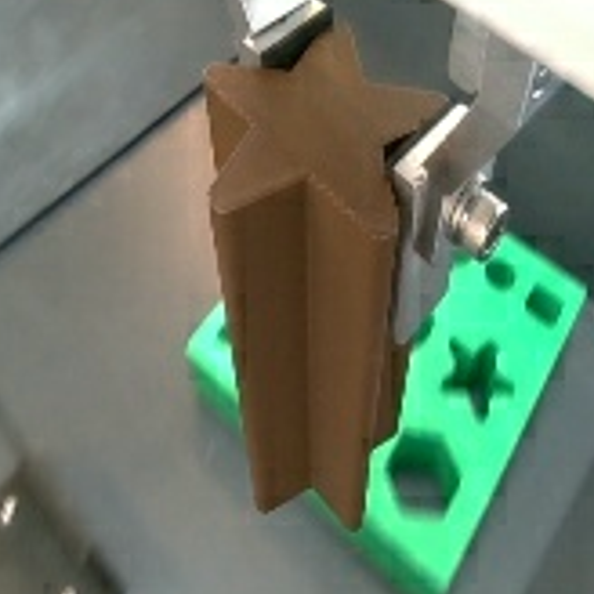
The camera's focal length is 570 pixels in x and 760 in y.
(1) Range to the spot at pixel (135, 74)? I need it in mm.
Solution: 618 millimetres
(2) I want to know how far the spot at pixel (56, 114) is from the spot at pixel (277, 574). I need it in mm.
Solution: 404 millimetres
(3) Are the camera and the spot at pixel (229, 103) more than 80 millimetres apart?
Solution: yes
